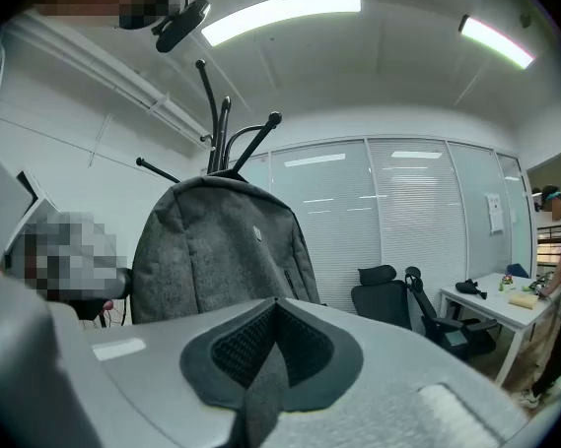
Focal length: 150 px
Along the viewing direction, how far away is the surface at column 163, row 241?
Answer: I'd say 4.8 in.
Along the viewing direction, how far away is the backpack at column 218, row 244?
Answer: I'd say 6.9 in.
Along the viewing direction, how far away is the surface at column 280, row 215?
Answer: I'd say 12.1 in.
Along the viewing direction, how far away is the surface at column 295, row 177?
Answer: I'd say 60.0 in.
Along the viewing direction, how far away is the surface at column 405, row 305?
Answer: I'd say 35.1 in.
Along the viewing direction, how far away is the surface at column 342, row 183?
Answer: I'd say 54.0 in.
